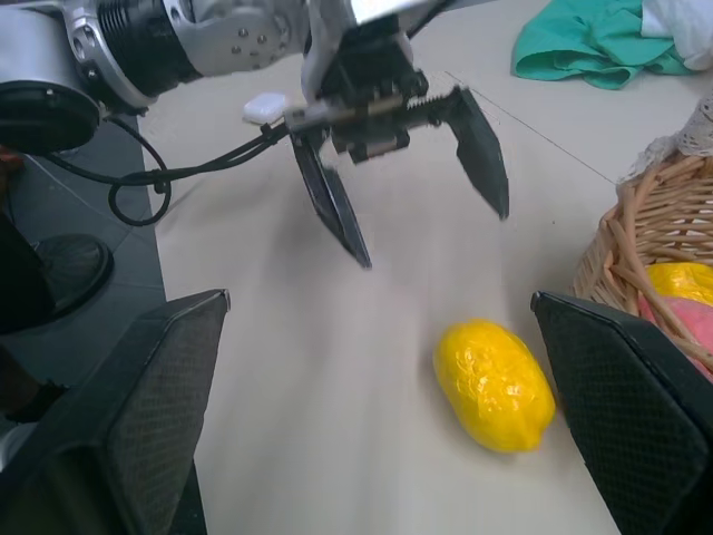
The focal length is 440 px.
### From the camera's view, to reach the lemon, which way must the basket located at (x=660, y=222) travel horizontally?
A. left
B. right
A. left

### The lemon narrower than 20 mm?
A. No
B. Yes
A. No

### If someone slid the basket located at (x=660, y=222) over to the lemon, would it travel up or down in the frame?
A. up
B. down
B. down

